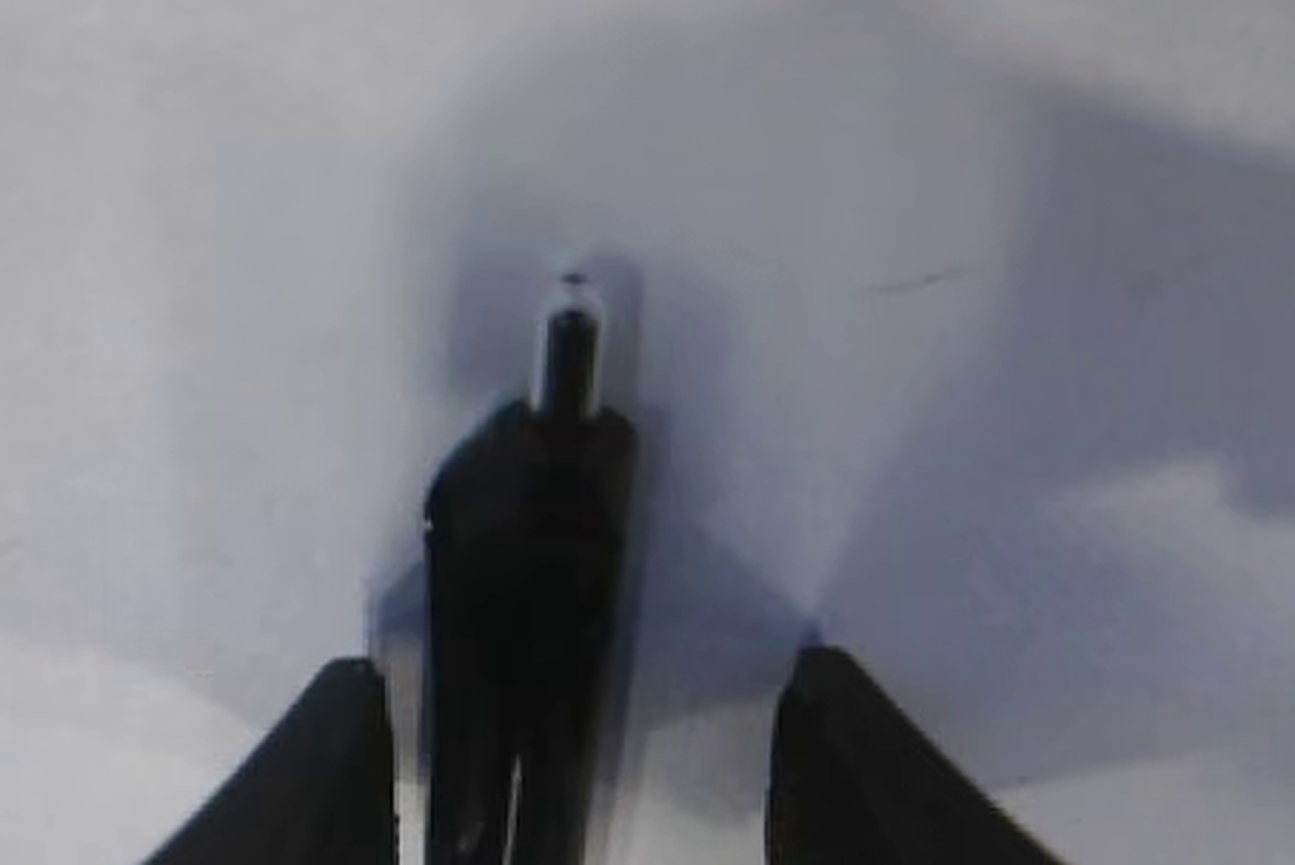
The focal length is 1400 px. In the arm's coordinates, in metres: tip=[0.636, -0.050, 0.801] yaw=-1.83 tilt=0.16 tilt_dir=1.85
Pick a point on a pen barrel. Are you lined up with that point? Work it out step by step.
Pen barrel: at (520, 715)
Spot straight below the gripper: (571, 697)
Error right in the image: about -0.003 m
Error up in the image: about 0.007 m
Image right, in the arm's axes = (cos(yaw), sin(yaw)) = (cos(-1.83), sin(-1.83)) = (-0.256, -0.967)
Image up, in the arm's axes = (-sin(yaw), cos(yaw)) = (0.967, -0.256)
Move = error right * image right + error up * image up = -0.003 * (-0.256, -0.967) + 0.007 * (0.967, -0.256) = (0.008, 0.001) m
New position = tip + move = (0.636, -0.050) + (0.008, 0.001) = (0.644, -0.049) m
Distance to move = sqrt(0.008^2 + 0.001^2) = 0.008 m
Lined up (within 0.02 m)? 0.008 < 0.02, so yes
